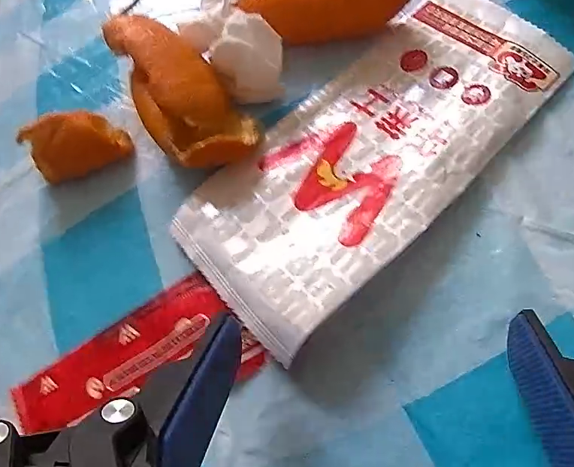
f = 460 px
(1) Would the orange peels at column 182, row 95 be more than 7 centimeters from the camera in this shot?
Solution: yes
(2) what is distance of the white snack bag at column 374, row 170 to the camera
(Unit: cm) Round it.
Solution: 15 centimeters
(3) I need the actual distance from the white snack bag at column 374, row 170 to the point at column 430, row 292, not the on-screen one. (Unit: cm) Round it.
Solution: 4 centimeters
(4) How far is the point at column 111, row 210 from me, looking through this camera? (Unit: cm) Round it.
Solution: 18 centimeters
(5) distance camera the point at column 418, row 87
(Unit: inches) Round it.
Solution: 6 inches
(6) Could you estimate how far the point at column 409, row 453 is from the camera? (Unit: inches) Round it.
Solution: 5 inches
